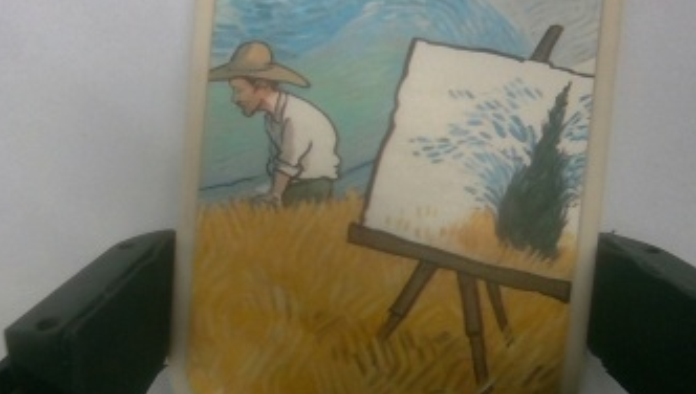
- distance camera to pixel (502, 63) (millimetres): 87
- distance between pixel (676, 334) and pixel (502, 63) (millimetres): 53
- pixel (240, 160) camera depth (millimetres): 76
- pixel (9, 17) range from camera (millimetres): 102
- pixel (692, 212) depth (from camera) (millimetres): 104
